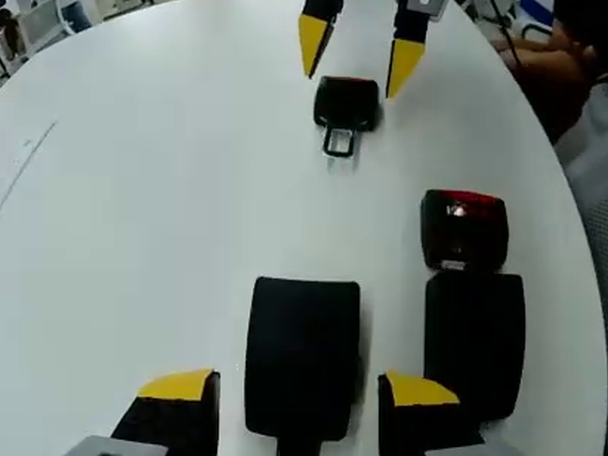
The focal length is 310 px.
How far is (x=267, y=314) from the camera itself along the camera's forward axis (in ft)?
0.475

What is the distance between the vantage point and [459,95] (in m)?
0.270

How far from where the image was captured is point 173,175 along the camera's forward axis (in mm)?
231

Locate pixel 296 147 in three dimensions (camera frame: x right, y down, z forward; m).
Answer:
(-0.005, -0.062, 0.238)

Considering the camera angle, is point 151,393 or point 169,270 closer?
point 151,393

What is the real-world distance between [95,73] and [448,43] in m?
0.513

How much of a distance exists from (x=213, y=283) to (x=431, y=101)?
0.246 meters

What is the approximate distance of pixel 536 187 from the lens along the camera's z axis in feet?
0.684

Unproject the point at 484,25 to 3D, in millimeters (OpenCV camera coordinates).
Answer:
(1139, -1242, 1417)

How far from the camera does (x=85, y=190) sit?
0.231 m

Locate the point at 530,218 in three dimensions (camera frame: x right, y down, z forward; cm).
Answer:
(17.3, -0.6, 19.4)

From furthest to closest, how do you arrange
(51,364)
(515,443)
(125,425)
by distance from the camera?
(51,364)
(515,443)
(125,425)

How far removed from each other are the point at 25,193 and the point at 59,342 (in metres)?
0.191

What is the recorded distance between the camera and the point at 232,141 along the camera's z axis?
0.804 ft

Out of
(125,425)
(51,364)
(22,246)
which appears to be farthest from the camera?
(22,246)

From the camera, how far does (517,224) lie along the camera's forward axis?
0.193m

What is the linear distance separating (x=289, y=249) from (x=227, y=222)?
47mm

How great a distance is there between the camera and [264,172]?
0.741 ft

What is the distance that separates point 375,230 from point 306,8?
0.532 ft

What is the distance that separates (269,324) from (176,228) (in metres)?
0.106

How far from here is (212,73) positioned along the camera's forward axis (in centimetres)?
30.8

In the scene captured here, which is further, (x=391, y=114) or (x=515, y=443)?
(x=391, y=114)

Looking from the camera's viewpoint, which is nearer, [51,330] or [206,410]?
[206,410]
